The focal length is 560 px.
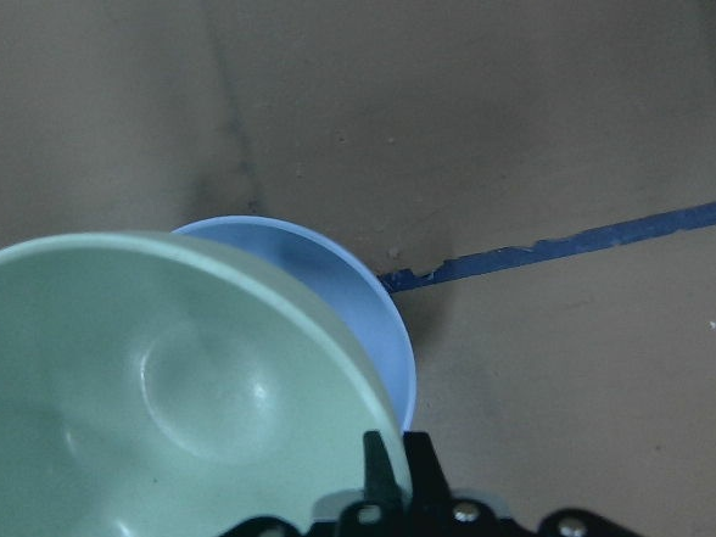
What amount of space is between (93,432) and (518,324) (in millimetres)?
184

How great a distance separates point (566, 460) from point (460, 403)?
0.060 meters

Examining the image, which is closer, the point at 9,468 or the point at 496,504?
the point at 496,504

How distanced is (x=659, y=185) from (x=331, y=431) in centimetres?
17.8

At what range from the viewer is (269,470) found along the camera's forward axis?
0.196 m

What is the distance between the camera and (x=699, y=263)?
0.822 ft

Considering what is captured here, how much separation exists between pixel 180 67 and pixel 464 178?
0.141 m

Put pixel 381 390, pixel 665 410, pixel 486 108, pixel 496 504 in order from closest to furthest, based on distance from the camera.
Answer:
pixel 496 504
pixel 381 390
pixel 486 108
pixel 665 410

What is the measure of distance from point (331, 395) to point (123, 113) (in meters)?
0.179

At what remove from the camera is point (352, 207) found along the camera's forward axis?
0.870ft

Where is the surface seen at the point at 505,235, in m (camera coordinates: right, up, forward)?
(0.068, 0.015, 0.259)

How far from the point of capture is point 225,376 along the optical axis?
19.3cm

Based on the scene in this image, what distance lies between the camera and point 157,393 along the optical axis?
192 millimetres

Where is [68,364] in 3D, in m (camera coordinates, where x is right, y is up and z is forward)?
(-0.089, -0.030, 0.174)

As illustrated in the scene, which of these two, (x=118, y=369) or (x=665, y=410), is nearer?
(x=118, y=369)

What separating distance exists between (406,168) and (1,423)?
0.181 meters

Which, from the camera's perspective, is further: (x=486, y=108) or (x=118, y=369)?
(x=486, y=108)

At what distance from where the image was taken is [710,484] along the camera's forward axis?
27.4 cm

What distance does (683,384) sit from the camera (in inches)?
10.39

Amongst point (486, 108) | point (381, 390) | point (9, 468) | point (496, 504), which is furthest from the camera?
point (486, 108)

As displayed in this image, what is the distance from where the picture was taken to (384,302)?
0.246 m

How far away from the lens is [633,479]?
0.278 meters

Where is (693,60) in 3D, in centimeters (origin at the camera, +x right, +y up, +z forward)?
(14.0, 8.7, 23.2)
